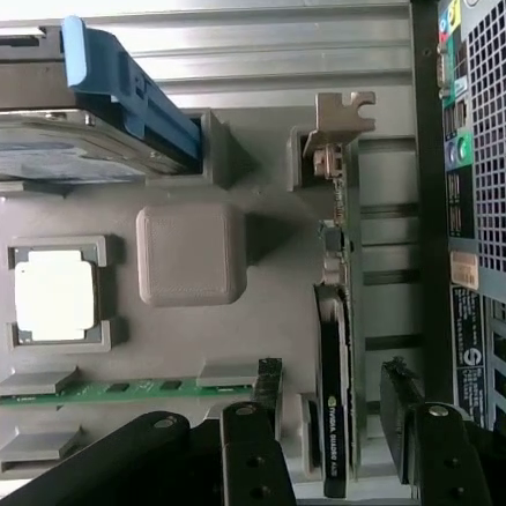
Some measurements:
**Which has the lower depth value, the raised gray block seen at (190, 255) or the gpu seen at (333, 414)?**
The raised gray block.

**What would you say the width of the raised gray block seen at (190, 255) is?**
3.0 centimetres.

